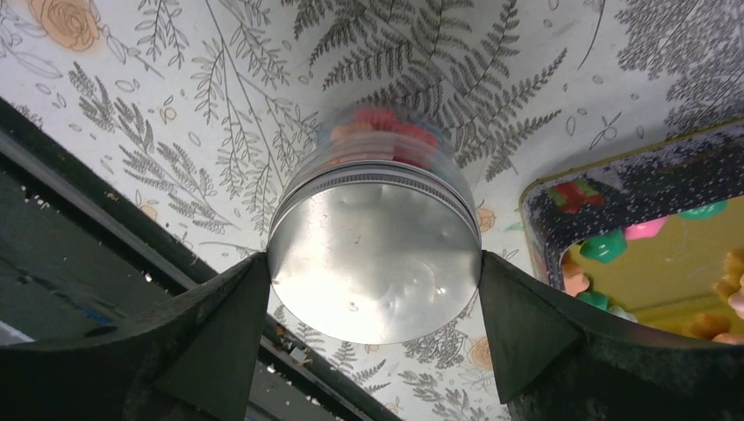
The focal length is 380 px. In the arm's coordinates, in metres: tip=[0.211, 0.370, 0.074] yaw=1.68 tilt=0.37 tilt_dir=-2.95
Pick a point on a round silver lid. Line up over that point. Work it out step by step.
Round silver lid: pixel (375, 240)
Going straight down, the gripper lands at: (373, 261)
Offset right in the image ≈ 0.002 m
Offset up in the image ≈ 0.017 m
Image right, in the arm's axes = (cos(yaw), sin(yaw)) = (cos(1.68), sin(1.68)) = (-0.109, 0.994)
Image up, in the arm's axes = (-sin(yaw), cos(yaw)) = (-0.994, -0.109)
Move = offset right × image right + offset up × image up = 0.002 × (-0.109, 0.994) + 0.017 × (-0.994, -0.109) = (-0.017, 0.000) m
Target = tip + move = (0.211, 0.370) + (-0.017, 0.000) = (0.194, 0.370) m
Length of the move = √((-0.017)² + 0.000²) = 0.017 m
Lined up already (within 0.02 m)? 0.017 < 0.02, so yes
